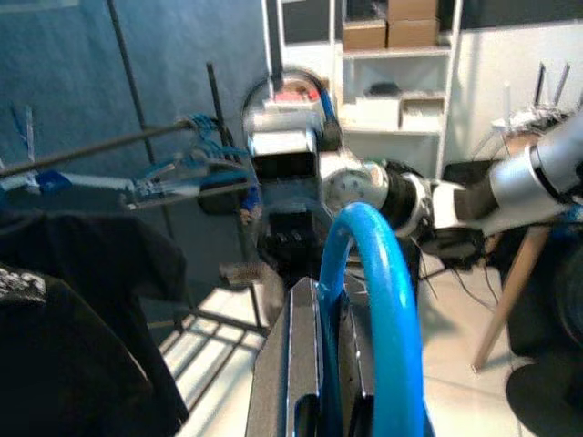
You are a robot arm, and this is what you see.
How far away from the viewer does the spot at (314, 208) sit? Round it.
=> 10 in
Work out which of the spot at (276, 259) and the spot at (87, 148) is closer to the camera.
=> the spot at (276, 259)
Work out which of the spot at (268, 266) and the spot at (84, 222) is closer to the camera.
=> the spot at (268, 266)
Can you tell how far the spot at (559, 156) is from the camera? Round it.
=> 12 in
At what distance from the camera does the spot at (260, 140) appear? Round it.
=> 10 in
